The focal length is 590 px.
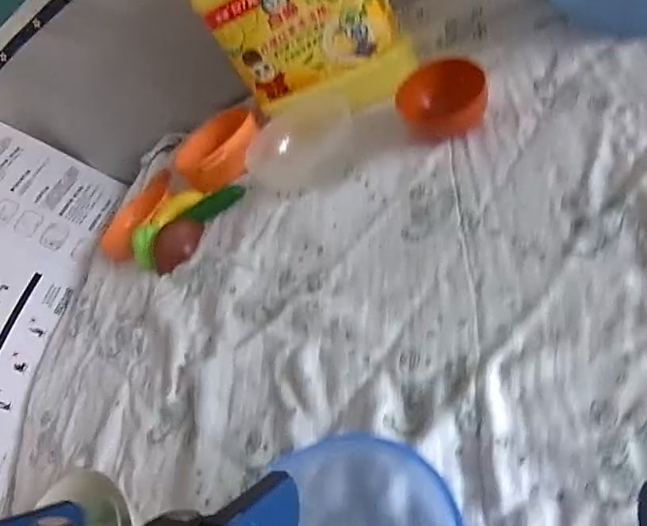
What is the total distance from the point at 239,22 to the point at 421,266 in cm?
28.1

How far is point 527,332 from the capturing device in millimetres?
257

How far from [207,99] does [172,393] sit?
43.2 cm

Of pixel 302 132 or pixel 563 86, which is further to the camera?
pixel 302 132

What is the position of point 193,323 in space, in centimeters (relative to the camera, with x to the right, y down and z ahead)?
(-9.5, 4.1, 42.0)

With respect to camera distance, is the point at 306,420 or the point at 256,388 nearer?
the point at 306,420

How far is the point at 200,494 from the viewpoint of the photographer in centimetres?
29.8

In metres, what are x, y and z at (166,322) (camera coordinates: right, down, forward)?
(-0.121, 0.042, 0.436)

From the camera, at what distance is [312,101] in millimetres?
473

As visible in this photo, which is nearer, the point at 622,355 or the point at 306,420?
the point at 622,355

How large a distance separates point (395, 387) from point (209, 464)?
0.386 ft

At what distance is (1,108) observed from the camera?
2.526ft

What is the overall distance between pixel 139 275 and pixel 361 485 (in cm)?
35.0

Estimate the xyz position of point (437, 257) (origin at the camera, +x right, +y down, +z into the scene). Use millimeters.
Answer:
(63, -3, 326)

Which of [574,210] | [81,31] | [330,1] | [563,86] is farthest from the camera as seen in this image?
[81,31]

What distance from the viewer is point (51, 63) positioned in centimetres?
71.1

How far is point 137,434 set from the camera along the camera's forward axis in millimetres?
371

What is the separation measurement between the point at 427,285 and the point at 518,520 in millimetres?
145

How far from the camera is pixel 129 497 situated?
1.103 feet

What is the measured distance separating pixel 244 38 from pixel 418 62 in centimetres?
15.2

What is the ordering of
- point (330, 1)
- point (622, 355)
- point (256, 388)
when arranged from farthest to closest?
point (330, 1), point (256, 388), point (622, 355)

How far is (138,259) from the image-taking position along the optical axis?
51.6 cm

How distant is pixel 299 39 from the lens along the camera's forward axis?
0.468m
